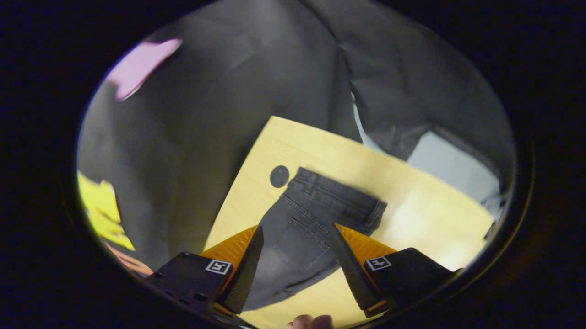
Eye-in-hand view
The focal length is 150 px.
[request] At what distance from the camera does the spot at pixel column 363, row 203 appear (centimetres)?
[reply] Roughly 20.5 cm.
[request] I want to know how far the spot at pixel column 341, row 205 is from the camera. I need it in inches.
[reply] Depth: 8.9 in.
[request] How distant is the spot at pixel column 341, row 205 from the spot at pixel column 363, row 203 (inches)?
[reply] It comes to 1.5 in.
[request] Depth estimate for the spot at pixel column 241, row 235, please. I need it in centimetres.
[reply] 11.5 cm or so.
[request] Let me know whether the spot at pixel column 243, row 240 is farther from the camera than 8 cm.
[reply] Yes.
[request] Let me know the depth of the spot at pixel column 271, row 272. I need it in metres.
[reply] Approximately 0.248 m.
